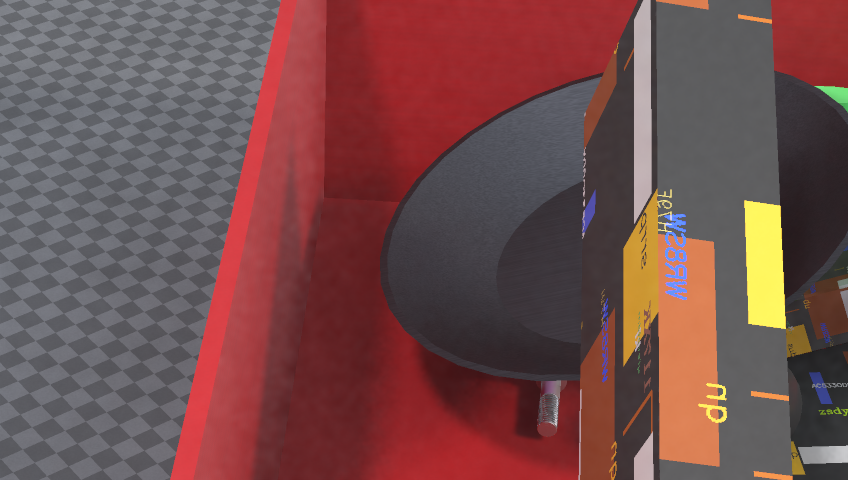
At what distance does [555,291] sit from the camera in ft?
2.34

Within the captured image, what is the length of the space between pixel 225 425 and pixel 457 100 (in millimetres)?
331

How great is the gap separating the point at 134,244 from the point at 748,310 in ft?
1.21

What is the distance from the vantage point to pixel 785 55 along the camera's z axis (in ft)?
2.68

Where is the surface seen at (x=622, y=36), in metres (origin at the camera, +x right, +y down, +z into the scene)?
(0.065, -0.067, 0.632)

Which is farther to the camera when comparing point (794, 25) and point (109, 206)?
point (109, 206)

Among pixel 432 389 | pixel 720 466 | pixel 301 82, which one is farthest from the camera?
pixel 432 389

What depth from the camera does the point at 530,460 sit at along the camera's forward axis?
732 mm

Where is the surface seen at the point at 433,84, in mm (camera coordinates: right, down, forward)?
(4, -68, 833)

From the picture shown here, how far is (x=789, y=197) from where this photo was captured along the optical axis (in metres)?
0.71

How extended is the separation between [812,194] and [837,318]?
0.234ft

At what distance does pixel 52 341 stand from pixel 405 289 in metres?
0.16

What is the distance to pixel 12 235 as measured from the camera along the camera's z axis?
84.2cm

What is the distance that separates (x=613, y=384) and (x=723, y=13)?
120 mm

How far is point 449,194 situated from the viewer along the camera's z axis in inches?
29.86

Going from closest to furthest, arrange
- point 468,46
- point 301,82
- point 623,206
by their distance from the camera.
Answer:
point 623,206
point 301,82
point 468,46

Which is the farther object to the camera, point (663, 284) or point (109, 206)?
point (109, 206)

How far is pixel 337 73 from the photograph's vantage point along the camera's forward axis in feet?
2.73

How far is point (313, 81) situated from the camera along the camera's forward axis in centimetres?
76.9

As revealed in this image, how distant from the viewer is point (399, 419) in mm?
748

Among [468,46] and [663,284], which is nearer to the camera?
[663,284]

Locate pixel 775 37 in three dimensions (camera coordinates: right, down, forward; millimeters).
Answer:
(149, -86, 812)

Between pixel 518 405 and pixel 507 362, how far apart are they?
0.310 ft
